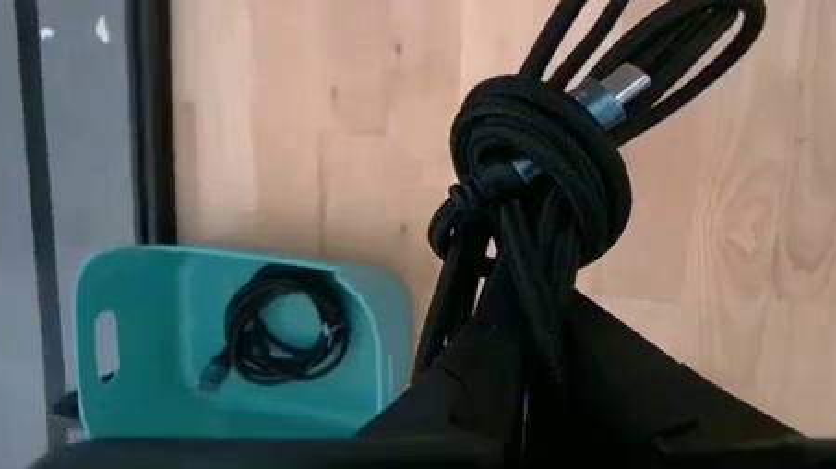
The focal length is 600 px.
<question>L/R offset to the teal tray at pixel (126, 298) from the tips (cm)? A rough figure will do.</question>
<answer>24 cm left</answer>
<question>Forward distance along the gripper's axis, fingertips to the silver plug at pixel (611, 85) (cm)? A rough figure will do.</question>
<answer>2 cm</answer>
<question>Q: in the tool frame, how should the end effector translate to align with the silver plug at pixel (611, 85) (cm)? A rough figure will do.</question>
<answer>2 cm right, then 4 cm up</answer>
<question>Work out how much the end effector should move sideways and vertically to point at the knot at pixel (541, 159). [cm] A rough figure will do.</question>
<answer>0 cm right, then 3 cm up</answer>
